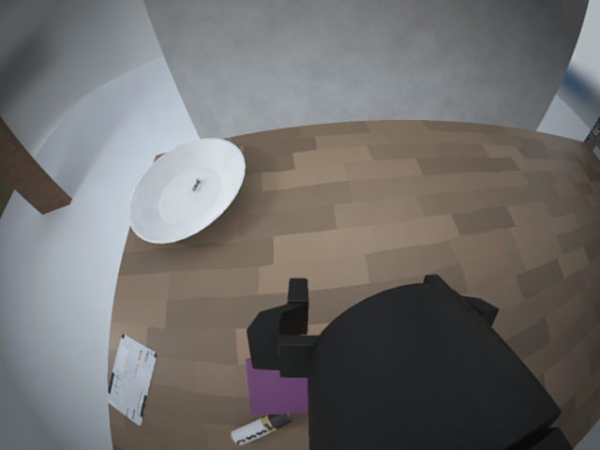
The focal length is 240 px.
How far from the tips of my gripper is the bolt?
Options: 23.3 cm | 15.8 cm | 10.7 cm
23.3 cm
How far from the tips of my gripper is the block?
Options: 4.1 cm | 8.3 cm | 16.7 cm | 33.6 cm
8.3 cm
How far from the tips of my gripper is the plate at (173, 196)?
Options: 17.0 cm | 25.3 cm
25.3 cm
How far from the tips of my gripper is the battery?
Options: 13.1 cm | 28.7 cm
13.1 cm
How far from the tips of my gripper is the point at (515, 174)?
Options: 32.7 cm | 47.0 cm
32.7 cm
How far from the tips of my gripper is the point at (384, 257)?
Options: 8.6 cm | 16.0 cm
8.6 cm
